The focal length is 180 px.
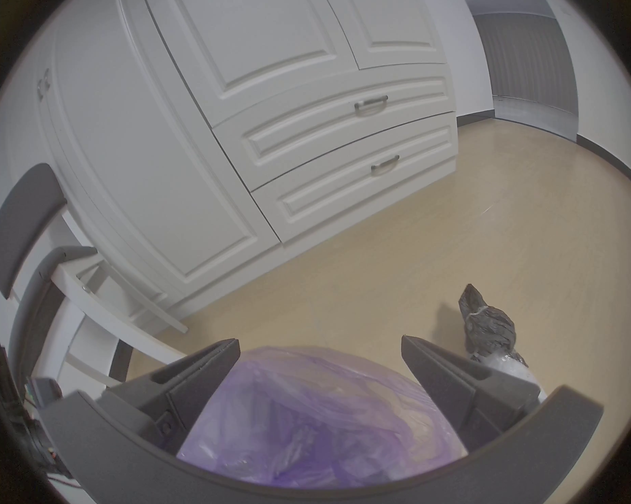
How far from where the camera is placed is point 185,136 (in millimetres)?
297

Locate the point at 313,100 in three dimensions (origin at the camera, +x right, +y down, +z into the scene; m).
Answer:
(-0.005, -0.360, 0.339)

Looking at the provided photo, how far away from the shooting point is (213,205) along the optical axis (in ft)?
1.340

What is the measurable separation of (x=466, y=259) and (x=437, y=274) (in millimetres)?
89

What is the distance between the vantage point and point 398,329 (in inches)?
12.36

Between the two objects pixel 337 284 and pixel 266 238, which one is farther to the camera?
pixel 266 238

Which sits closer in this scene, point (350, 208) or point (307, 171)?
point (307, 171)

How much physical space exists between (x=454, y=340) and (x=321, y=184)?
0.477 metres

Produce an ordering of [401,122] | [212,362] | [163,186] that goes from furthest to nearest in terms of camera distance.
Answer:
[401,122] > [163,186] > [212,362]

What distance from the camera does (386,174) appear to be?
51.0 cm

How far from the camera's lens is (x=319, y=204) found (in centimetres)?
50.5

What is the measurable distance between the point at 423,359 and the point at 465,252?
43.4cm

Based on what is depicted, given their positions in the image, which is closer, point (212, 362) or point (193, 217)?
point (212, 362)

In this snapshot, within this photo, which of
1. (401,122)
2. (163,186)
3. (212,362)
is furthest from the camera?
(401,122)

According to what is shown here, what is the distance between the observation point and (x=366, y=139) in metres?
0.429

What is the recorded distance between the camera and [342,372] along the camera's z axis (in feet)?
0.969

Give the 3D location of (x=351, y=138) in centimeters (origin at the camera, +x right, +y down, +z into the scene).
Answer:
(9.5, -30.3, 41.7)

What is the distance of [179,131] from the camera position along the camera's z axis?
0.285m

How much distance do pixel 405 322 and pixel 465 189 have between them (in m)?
0.557

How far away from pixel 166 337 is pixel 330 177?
0.874 m

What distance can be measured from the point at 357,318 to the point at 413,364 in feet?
0.993

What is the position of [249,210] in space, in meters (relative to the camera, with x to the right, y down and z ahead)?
(-0.176, -0.111, 0.451)

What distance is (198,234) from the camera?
0.437 metres
